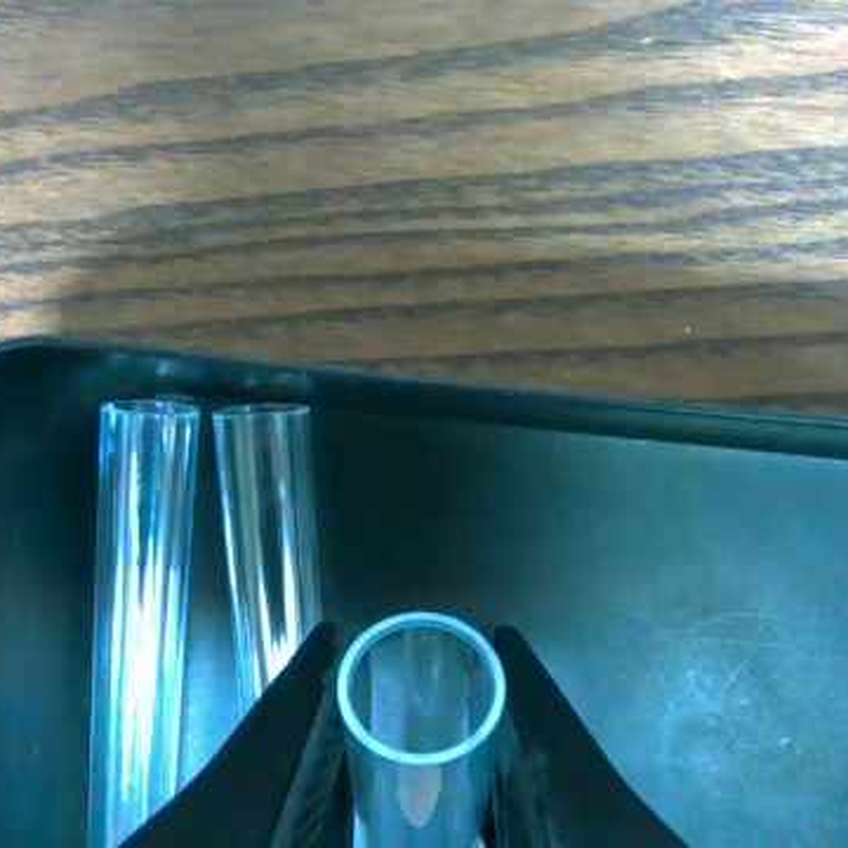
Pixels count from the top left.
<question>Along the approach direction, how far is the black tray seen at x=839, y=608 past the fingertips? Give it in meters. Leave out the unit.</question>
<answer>0.04</answer>
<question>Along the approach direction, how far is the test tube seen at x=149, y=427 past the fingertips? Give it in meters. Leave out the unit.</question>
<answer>0.04</answer>
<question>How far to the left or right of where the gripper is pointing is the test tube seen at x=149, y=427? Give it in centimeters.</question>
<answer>left by 5</answer>
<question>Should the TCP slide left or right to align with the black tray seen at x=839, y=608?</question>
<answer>right</answer>
